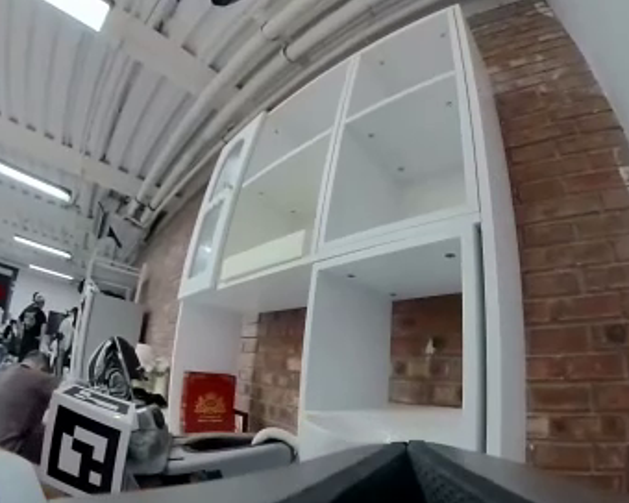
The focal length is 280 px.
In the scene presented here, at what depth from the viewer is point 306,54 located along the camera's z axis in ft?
4.64

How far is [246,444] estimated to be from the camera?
23.2 cm

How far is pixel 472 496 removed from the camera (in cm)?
4.9

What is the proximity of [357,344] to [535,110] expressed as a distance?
31.26 inches

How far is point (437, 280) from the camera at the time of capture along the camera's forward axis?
44.7cm

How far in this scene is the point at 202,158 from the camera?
235.3cm

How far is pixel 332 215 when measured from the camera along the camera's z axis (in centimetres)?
53.2

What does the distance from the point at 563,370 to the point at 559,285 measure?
0.580ft

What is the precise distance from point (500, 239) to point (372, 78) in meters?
0.66

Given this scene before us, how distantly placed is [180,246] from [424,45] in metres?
2.50

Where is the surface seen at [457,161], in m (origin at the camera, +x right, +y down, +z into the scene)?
(0.334, -0.233, 0.619)

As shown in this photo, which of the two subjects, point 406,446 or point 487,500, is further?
point 406,446

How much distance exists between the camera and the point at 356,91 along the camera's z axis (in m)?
0.68

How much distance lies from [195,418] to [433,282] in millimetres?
891

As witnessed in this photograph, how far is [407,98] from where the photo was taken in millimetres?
513

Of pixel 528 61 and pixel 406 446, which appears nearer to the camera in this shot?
pixel 406 446

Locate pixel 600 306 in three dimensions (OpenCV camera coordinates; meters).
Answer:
(0.526, 0.083, 0.337)

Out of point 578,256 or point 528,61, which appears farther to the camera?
point 528,61

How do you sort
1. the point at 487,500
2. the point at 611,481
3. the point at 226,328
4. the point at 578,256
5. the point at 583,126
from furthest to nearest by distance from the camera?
the point at 226,328
the point at 583,126
the point at 578,256
the point at 611,481
the point at 487,500

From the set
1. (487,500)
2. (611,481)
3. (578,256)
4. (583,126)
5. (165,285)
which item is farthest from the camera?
(165,285)

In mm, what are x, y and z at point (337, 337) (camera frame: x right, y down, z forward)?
(36, 151, 481)

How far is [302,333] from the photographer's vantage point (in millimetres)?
941

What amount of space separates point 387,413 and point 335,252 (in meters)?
0.29
